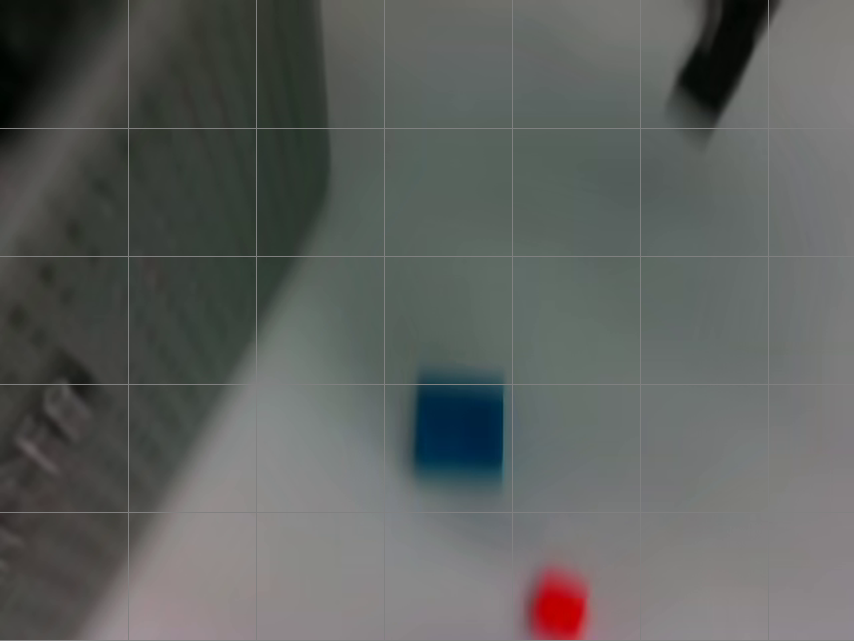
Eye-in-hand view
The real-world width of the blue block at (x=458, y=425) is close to 3 cm.
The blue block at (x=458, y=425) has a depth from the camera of 30 cm.
